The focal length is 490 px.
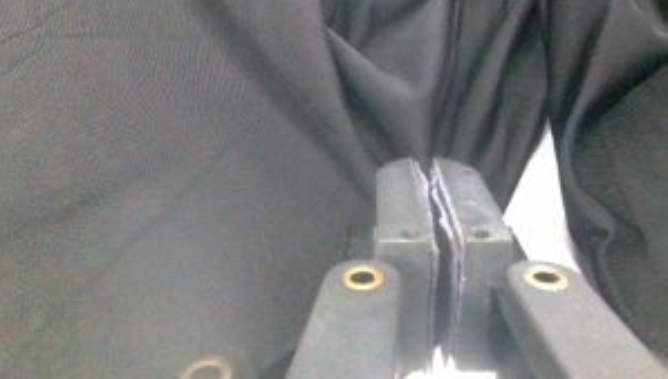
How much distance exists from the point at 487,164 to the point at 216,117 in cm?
9.8

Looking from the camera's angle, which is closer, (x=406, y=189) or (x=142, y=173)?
(x=406, y=189)

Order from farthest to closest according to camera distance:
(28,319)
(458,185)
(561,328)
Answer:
1. (28,319)
2. (458,185)
3. (561,328)

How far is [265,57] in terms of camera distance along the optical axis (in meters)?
0.18

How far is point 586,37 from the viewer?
15.9 centimetres

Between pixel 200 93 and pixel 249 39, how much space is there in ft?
0.09

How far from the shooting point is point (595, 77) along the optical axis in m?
0.16

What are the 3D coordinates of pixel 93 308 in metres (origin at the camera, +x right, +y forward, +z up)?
(-0.073, 0.157, -0.036)

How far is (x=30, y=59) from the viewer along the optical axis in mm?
192

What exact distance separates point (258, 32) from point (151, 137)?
55 millimetres

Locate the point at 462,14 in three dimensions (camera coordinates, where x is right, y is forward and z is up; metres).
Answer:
(0.047, 0.170, 0.063)

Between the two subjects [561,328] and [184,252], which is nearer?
[561,328]

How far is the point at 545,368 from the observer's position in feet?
0.19

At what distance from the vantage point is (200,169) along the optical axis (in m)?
0.18

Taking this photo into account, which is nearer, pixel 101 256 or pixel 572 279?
pixel 572 279

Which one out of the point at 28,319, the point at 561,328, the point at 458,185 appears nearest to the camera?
the point at 561,328

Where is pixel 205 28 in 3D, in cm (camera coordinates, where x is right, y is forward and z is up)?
(-4.9, 18.9, 6.2)

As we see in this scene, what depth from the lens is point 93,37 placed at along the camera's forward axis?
0.19 meters

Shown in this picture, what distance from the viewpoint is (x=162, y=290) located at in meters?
0.16

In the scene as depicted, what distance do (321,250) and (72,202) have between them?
0.09 m

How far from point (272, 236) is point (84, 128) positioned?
0.08 m

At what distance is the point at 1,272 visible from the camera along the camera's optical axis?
6.51 inches

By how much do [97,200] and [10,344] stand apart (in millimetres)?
49
